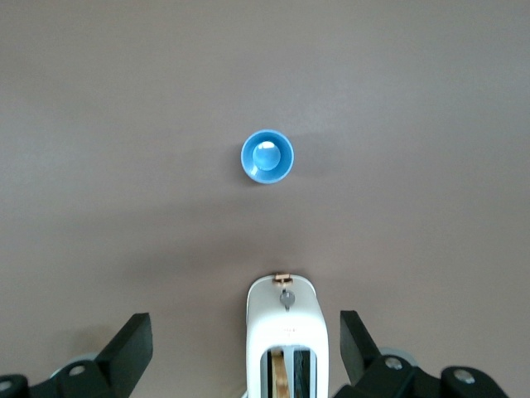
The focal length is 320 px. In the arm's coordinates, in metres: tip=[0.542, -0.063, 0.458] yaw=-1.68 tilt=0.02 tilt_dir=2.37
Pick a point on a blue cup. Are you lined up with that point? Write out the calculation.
Blue cup: at (267, 152)
Spot straight below the gripper: (262, 199)
Error right in the image ≈ 0.011 m
Error up in the image ≈ 0.089 m
Image right, in the arm's axes = (cos(yaw), sin(yaw)) = (cos(-1.68), sin(-1.68)) = (-0.109, -0.994)
Image up, in the arm's axes = (-sin(yaw), cos(yaw)) = (0.994, -0.109)
Move = error right × image right + error up × image up = 0.011 × (-0.109, -0.994) + 0.089 × (0.994, -0.109) = (0.087, -0.021) m
Target = tip + move = (0.542, -0.063) + (0.087, -0.021) = (0.629, -0.084) m
Distance to move = √(0.087² + (-0.021)²) = 0.089 m
Lined up (within 0.02 m)? 0.089 ≥ 0.02, so no
